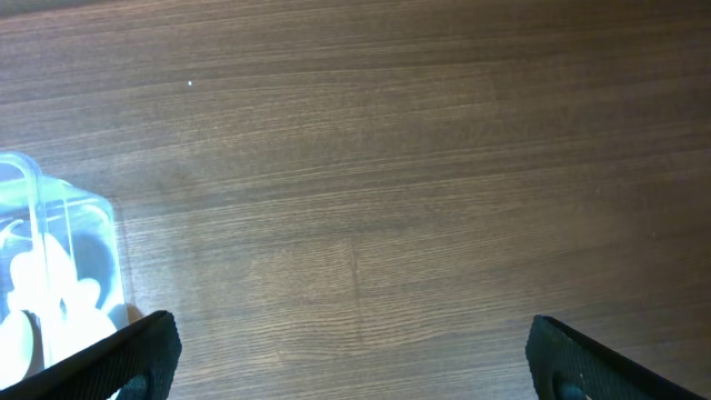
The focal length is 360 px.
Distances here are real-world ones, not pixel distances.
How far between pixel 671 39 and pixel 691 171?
5.81 inches

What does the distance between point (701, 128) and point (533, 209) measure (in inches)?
8.00

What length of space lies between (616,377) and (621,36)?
0.45m

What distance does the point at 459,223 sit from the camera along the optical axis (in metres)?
0.34

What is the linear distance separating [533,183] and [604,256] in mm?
94

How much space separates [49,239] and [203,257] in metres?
0.14

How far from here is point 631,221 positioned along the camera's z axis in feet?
1.14

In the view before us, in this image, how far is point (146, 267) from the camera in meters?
0.33

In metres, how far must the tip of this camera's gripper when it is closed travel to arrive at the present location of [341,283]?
0.24

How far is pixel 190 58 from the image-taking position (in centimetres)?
36.4

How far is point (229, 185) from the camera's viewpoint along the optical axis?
0.34m

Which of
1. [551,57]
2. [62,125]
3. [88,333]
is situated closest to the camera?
[88,333]

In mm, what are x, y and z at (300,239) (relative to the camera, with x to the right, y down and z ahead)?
(-48, 38, 334)

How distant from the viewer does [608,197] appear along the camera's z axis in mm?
351

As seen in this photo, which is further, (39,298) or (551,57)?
(551,57)

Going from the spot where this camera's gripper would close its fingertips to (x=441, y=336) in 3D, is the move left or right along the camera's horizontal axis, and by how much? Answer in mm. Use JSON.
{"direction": "right", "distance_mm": 80}

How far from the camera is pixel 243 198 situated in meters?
0.34

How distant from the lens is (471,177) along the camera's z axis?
0.35m

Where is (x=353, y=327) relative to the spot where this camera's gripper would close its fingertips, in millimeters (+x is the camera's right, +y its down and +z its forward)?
(2, 80, 227)

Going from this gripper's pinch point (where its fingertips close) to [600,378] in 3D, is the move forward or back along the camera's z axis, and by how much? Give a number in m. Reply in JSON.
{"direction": "back", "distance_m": 0.027}

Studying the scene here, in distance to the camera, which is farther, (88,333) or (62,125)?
(62,125)

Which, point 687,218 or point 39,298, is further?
point 687,218

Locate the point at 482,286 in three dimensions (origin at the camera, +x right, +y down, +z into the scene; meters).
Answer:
(0.120, 0.081, 0.332)

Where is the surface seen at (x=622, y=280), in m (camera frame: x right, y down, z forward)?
(0.255, 0.077, 0.337)

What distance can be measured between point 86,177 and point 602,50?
0.54 meters

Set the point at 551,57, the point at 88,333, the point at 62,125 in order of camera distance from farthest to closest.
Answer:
the point at 551,57
the point at 62,125
the point at 88,333

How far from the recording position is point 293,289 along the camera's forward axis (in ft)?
1.07
